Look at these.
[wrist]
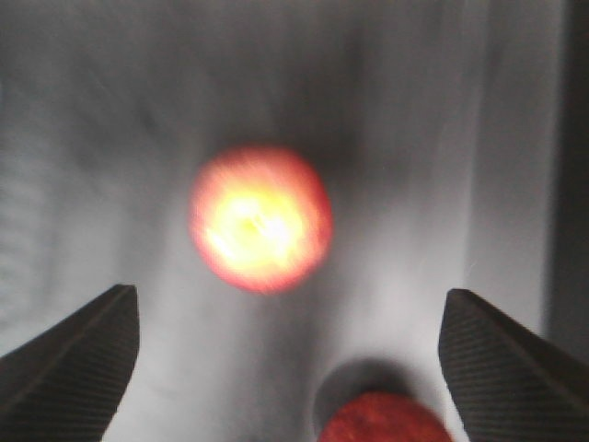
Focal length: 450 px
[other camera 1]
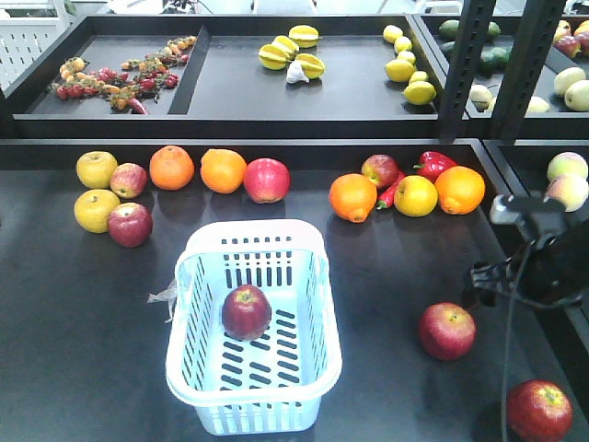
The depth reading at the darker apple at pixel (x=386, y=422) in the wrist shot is 22 cm.
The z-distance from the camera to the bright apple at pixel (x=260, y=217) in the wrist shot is 20 cm.
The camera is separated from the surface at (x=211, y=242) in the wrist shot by 20 cm.
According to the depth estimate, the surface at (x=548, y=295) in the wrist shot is 25 cm from the camera.
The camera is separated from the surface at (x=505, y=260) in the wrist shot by 25 cm.
